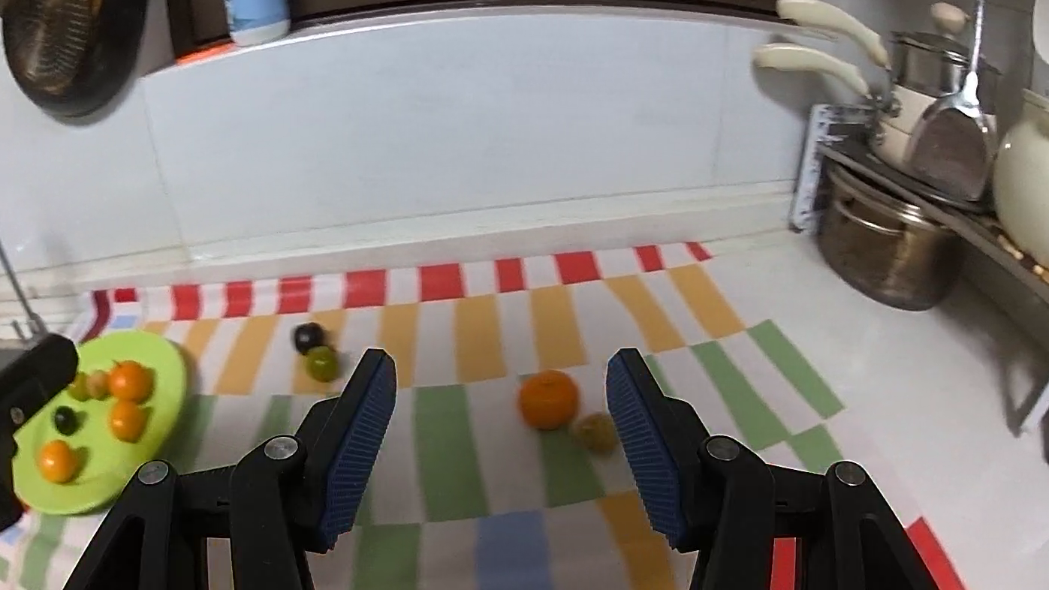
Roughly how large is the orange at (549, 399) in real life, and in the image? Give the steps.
Physical size ≈ 3.9 cm
Endpoints: (518, 399), (578, 399)
Apparent size = 578 - 518 = 60 px
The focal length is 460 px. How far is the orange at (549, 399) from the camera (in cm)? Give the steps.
Distance from the camera = focal length · physical size / apparent size = 460 · 3.9 / 60 = 29.9 cm
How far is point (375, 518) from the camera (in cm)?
23.1
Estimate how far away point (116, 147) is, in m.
0.352
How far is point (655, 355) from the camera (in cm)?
34.8
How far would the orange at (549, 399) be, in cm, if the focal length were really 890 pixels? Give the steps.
Distance from the camera = focal length · physical size / apparent size = 890 · 3.9 / 60 = 57.9 cm
